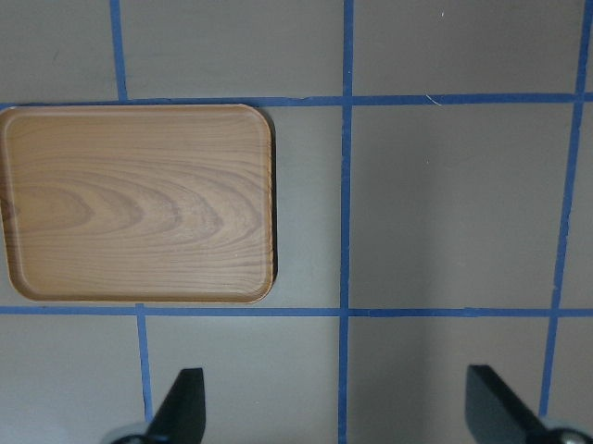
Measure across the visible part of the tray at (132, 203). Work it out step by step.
True size ≈ 22.2 cm
Edges: (137, 105), (137, 300)
Size in pixels = 300 - 105 = 195 px
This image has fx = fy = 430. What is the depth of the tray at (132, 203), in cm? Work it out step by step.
Depth = focal length × true size / size in pixels = 430 × 22.2 / 195 = 49.0 cm
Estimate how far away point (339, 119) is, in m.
0.462
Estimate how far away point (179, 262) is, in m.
0.497
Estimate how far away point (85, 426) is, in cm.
54.6
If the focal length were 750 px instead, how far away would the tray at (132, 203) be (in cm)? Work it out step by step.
Depth = focal length × true size / size in pixels = 750 × 22.2 / 195 = 85.4 cm
